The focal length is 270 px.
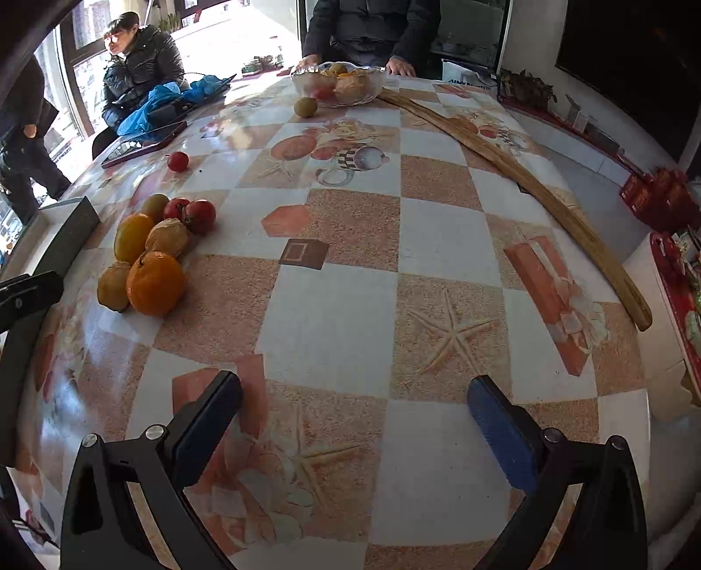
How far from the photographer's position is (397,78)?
14.91 inches

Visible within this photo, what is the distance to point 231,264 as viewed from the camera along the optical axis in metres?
0.144

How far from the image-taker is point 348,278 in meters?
0.140

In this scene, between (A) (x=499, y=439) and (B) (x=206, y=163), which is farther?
(B) (x=206, y=163)

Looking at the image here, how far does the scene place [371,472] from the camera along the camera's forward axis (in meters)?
0.093

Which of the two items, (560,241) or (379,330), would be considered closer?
(379,330)

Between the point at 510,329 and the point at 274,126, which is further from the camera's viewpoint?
the point at 274,126

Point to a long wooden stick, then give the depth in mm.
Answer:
(526, 180), 183 mm

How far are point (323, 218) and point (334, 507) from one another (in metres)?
0.155

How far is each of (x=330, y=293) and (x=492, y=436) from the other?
99 mm

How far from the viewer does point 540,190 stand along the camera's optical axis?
175 mm

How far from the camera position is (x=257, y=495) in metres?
0.085

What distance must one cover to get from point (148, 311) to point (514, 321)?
19.5cm

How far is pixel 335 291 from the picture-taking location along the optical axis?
0.445ft

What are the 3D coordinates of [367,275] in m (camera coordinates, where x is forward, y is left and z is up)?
(0.141, -0.007, 0.013)

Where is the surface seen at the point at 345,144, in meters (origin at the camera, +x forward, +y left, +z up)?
(0.216, 0.007, 0.140)

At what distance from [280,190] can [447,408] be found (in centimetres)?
17.3

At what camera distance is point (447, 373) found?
0.114 metres
